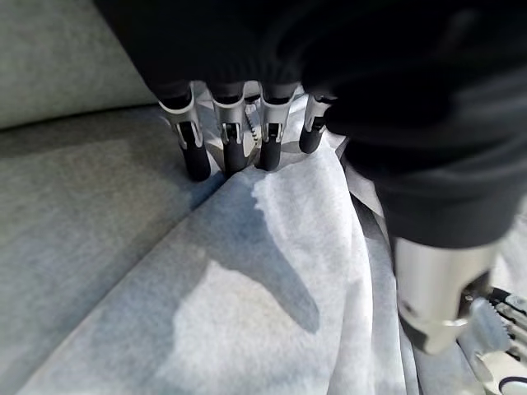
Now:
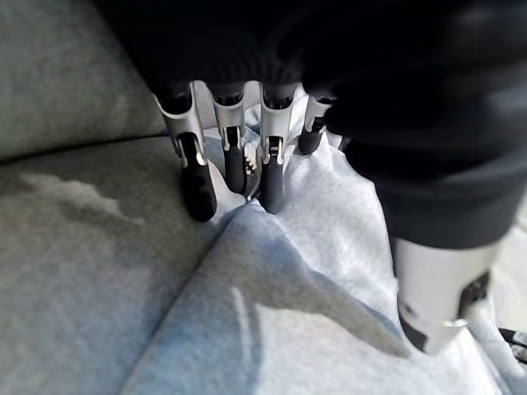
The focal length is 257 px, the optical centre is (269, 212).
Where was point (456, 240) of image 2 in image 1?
on the gripper
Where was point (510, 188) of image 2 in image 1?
on the gripper
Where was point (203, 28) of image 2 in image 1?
on the gripper
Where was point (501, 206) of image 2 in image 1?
on the gripper
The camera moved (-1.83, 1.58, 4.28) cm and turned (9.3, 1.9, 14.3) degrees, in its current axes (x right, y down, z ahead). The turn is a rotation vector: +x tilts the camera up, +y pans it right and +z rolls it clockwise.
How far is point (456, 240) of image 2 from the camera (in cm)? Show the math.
Same point in image 1: it moves with the camera, so can't triangulate
Depth ≈ 6.7 cm
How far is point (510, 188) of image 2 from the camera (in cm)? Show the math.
Same point in image 1: it moves with the camera, so can't triangulate
Depth ≈ 5.6 cm
